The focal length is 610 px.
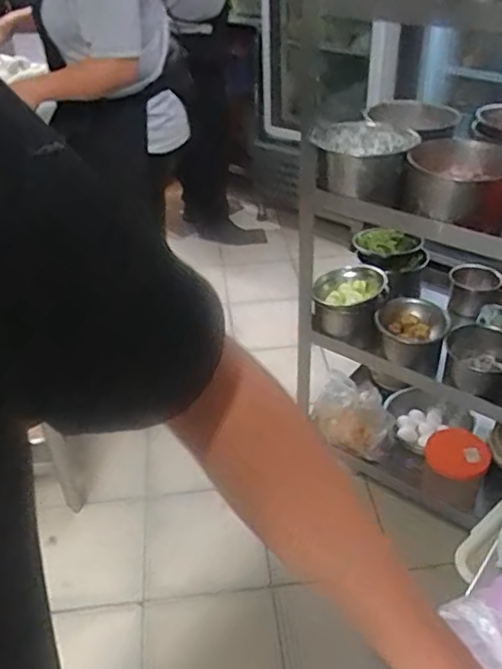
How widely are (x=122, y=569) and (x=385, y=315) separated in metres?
0.893

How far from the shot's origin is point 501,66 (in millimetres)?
2350

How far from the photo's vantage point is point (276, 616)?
137.9cm

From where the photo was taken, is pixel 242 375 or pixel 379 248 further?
pixel 379 248

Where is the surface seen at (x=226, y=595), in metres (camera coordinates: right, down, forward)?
(-0.058, 0.623, 1.431)

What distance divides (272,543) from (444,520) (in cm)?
128.2

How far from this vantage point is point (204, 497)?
5.347 ft

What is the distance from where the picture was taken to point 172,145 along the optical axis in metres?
1.750

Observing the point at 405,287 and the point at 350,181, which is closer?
the point at 350,181

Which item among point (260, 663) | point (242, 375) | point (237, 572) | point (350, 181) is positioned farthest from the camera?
point (237, 572)

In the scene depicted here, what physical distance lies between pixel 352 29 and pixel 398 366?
181.6 centimetres

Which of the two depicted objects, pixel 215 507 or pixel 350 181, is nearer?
pixel 350 181

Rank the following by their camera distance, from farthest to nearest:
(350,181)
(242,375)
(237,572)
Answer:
(237,572) → (350,181) → (242,375)

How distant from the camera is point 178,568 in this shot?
1.503m

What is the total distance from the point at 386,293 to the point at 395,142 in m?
0.336

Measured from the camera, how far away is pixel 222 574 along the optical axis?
1471 mm

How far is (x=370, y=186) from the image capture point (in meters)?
1.194

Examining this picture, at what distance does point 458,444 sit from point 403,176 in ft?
2.151

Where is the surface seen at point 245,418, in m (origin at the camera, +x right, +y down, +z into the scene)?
(-0.003, 0.050, 0.356)

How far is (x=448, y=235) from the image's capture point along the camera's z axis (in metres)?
1.097

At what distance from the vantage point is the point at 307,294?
1404 millimetres

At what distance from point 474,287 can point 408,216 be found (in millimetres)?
498

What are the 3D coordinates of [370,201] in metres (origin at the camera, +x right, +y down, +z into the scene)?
(0.236, -0.262, 1.198)
